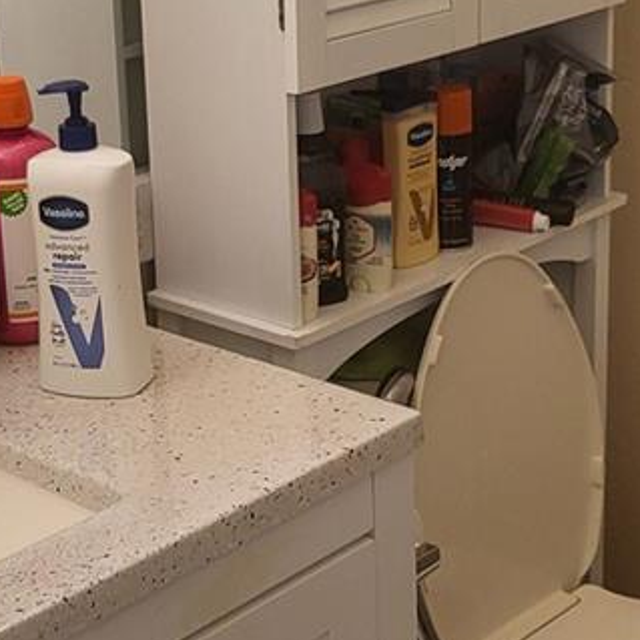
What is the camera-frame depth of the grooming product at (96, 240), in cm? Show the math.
Edge pixels: (79, 80), (98, 399)
Real size across the line of sight ~ 26.8 cm
Apparent size = sqrt((98 - 79)**2 + (399 - 80)**2) = 320 px
Focal length ~ 1670 px
Distance = focal length * real size / apparent size = 1670 * 26.8 / 320 = 139.9 cm
